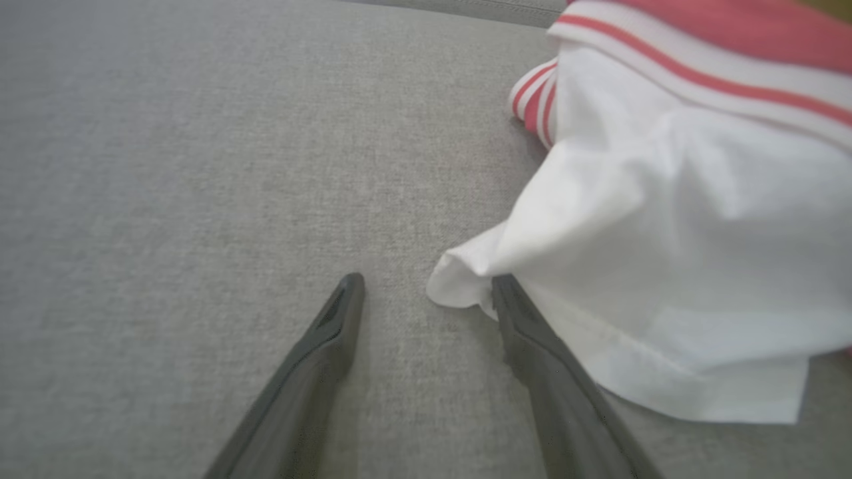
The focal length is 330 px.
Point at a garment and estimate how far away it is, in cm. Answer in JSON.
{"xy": [669, 241], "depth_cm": 7.9}
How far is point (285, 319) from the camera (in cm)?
9.3
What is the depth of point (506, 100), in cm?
16.9
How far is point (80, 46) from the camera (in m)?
0.156
